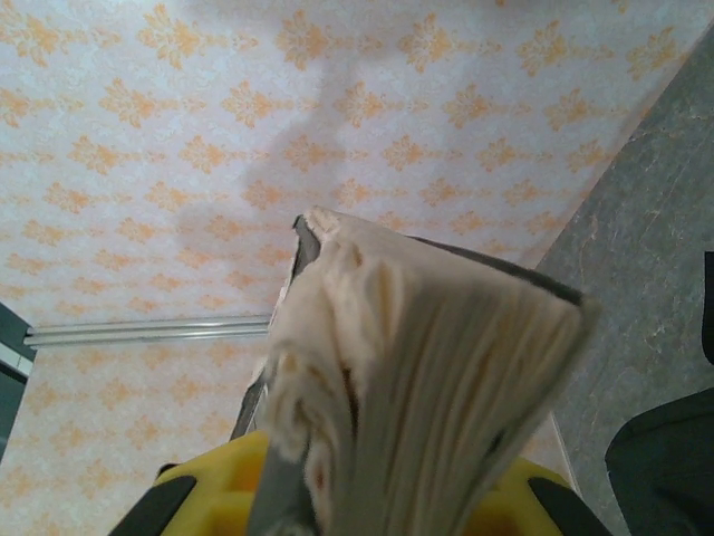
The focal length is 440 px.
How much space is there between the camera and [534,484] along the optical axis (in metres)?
0.062

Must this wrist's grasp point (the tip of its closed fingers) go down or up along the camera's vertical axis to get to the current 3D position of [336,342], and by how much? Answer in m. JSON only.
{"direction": "up", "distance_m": 0.025}

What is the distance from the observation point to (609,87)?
491 mm

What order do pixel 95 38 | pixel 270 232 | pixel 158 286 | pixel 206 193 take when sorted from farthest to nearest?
1. pixel 158 286
2. pixel 270 232
3. pixel 206 193
4. pixel 95 38

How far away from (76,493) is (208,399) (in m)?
0.240

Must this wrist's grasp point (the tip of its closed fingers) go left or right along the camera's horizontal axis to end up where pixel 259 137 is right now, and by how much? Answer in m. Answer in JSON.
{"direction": "left", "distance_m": 0.120}

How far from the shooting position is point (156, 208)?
589 mm

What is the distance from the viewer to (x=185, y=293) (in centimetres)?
77.5

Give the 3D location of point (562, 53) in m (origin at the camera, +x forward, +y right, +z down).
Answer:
(0.450, 0.210, -0.220)

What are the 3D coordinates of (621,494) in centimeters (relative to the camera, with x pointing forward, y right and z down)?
(40.8, 24.6, 21.7)

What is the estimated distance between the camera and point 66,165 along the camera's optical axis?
0.514 m

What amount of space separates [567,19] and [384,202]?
304 millimetres

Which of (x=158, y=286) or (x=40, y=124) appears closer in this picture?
(x=40, y=124)

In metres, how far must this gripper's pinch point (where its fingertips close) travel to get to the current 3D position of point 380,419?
0.042

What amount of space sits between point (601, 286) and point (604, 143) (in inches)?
7.67

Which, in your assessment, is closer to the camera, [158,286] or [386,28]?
[386,28]

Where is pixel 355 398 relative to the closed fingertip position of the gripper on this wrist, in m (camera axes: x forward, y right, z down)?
(-0.039, -0.001, -0.019)

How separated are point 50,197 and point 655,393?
78.9 centimetres

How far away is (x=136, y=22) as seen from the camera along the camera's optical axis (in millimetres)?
388

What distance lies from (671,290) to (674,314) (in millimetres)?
26

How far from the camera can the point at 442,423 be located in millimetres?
57

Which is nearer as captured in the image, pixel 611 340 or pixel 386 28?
pixel 386 28

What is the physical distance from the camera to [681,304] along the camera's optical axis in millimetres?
478

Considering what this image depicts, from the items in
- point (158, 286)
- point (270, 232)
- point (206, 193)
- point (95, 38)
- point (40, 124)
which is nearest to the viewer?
point (95, 38)

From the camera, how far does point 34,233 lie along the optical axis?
60.7cm

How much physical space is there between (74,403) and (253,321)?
344 mm

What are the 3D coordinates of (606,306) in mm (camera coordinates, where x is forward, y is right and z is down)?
(599, 338, 58)
